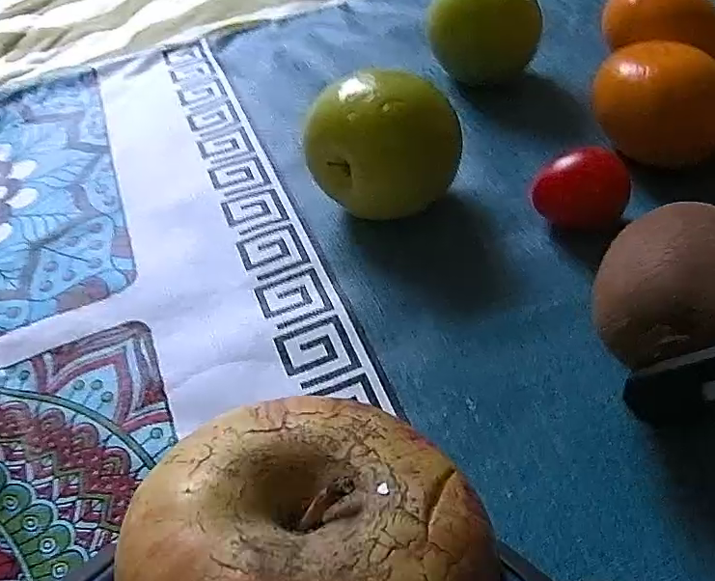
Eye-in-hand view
- From the camera, how far is pixel <654, 341>?
- 176 mm
- is pixel <387, 483> behind pixel <678, 319> depth-wise
- no
- Any idea how far pixel <678, 319> is from pixel <713, 472>?
- 48 mm
- distance camera pixel <62, 524>
- 188 mm
- In this picture, how far from the camera is pixel <532, 309>?
- 228 mm
